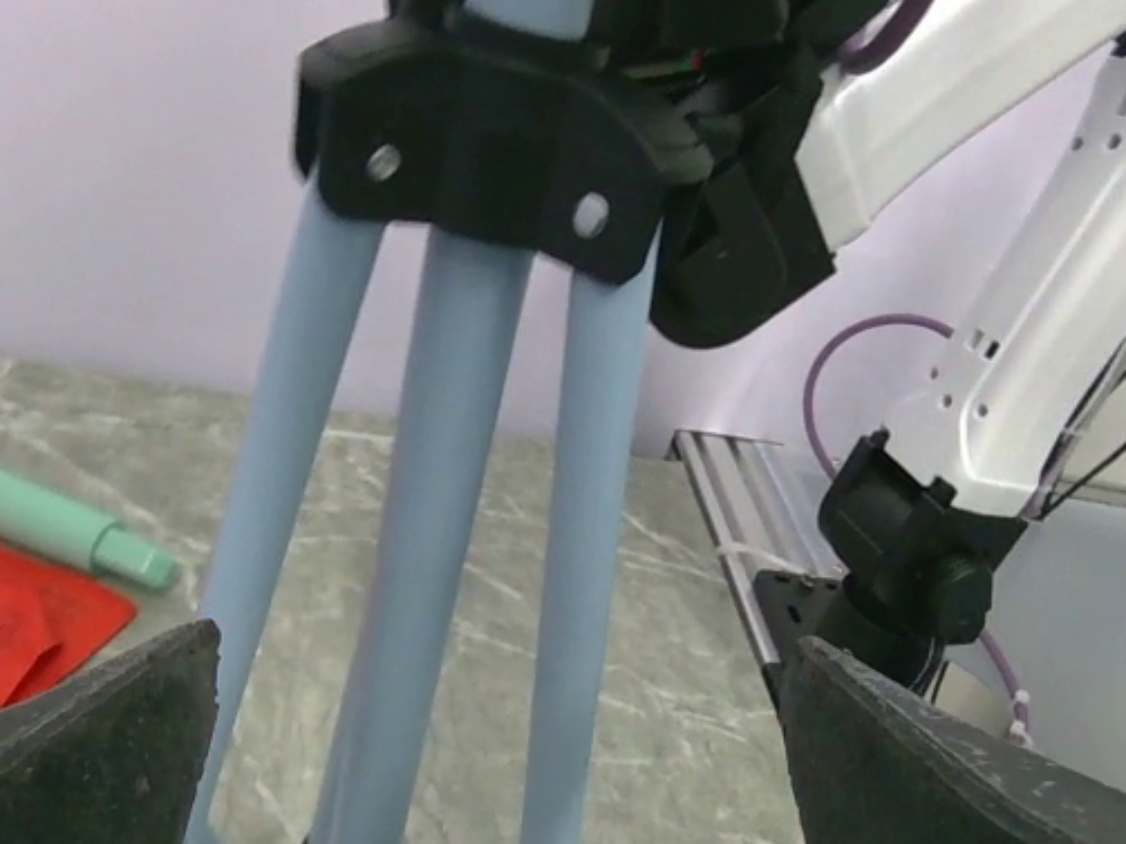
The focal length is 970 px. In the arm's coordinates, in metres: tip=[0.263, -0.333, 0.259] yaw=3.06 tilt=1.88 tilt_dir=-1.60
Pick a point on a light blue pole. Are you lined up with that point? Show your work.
Light blue pole: pixel (605, 307)
Spot straight below the gripper: below the picture
Offset right in the picture ≈ 0.010 m
Offset up in the picture ≈ 0.031 m
Picture right, in the arm's axes = (cos(yaw), sin(yaw)) = (cos(3.06), sin(3.06)) = (-0.997, 0.082)
Picture up, in the arm's axes = (-sin(yaw), cos(yaw)) = (-0.082, -0.997)
Move = offset right * picture right + offset up * picture up = 0.010 * (-0.997, 0.082) + 0.031 * (-0.082, -0.997) = (-0.013, -0.030) m
Target = tip + move = (0.263, -0.333) + (-0.013, -0.030) = (0.250, -0.363) m
Length of the move = sqrt((-0.013)^2 + (-0.030)^2) = 0.033 m
Lined up (within 0.02 m)? 0.033 >= 0.02, so no
